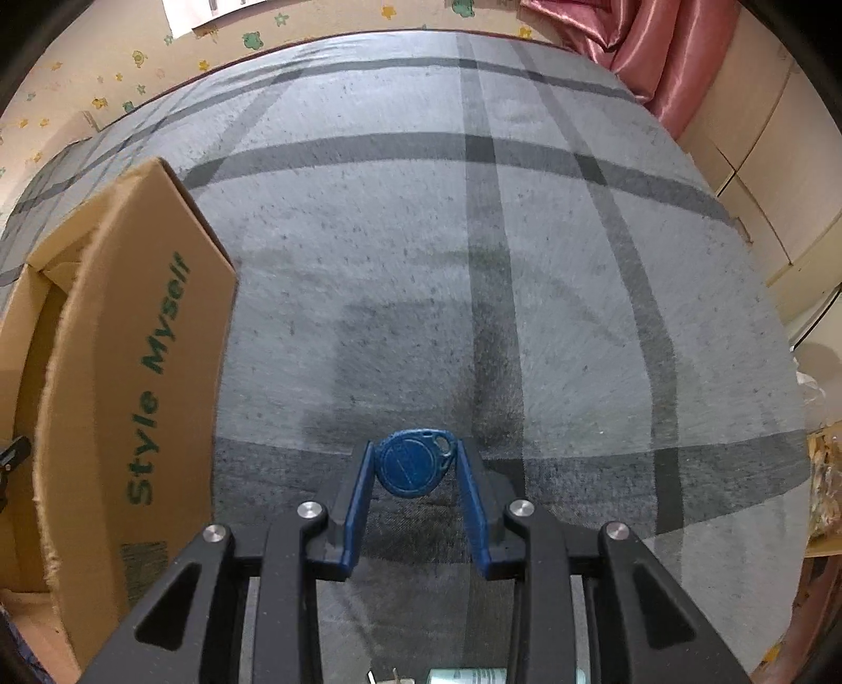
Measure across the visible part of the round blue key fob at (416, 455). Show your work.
Real span ≈ 2.7 cm
Edges: (416, 429), (416, 498)
Span in pixels = 498 - 429 = 69 px
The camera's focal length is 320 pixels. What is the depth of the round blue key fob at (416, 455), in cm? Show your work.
Depth = focal length × real span / span in pixels = 320 × 2.7 / 69 = 12.5 cm
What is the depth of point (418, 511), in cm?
15.0
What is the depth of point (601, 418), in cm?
16.3
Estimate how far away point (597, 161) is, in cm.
25.7
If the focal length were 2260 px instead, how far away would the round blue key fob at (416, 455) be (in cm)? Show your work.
Depth = focal length × real span / span in pixels = 2260 × 2.7 / 69 = 88.4 cm
